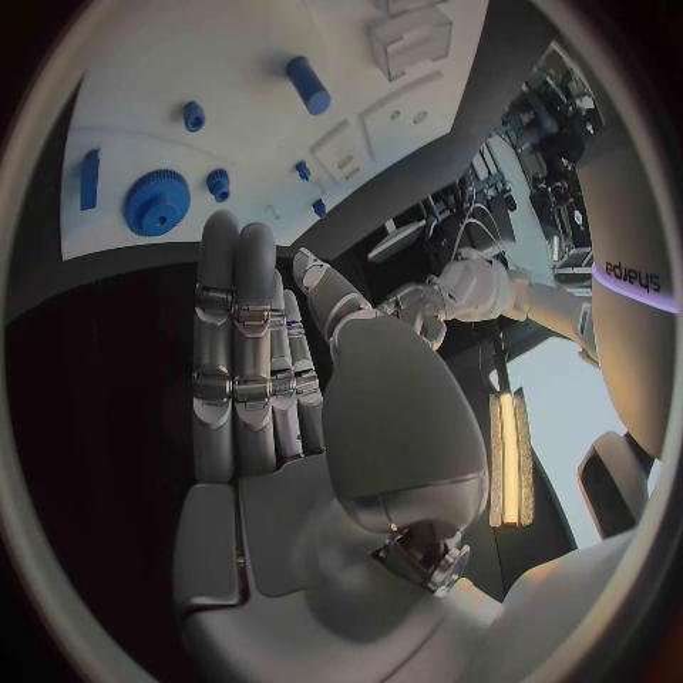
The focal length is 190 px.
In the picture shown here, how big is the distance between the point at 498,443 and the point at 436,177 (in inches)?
27.55

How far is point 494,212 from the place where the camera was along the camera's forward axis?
1.03 m

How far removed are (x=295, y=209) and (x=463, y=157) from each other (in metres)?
0.48

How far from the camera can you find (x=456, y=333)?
261.2 cm

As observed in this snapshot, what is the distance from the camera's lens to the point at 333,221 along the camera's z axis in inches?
17.25

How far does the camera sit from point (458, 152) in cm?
34.0

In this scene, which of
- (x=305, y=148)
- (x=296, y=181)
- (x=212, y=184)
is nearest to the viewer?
(x=212, y=184)

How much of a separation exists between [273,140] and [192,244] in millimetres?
159

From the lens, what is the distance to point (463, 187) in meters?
0.60

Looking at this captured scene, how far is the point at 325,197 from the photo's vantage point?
0.30 metres

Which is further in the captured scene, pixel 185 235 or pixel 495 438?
pixel 495 438

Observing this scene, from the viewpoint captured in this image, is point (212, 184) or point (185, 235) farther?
point (185, 235)

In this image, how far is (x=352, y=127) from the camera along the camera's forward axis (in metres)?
0.17

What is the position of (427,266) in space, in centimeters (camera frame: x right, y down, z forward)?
(123.2, -81.3, 235.3)

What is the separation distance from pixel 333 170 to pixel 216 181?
16.3 cm

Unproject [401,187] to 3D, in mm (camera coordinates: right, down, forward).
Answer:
(171, -324, 423)

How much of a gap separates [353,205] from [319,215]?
0.14m

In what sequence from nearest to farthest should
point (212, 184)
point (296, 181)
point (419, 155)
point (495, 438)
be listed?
1. point (212, 184)
2. point (296, 181)
3. point (419, 155)
4. point (495, 438)

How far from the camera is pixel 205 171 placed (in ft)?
0.41

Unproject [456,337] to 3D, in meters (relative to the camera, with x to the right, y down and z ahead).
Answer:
(1.849, -0.049, 2.636)

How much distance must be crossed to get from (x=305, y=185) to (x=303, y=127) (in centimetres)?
9.9

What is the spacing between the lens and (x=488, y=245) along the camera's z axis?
111.9 centimetres
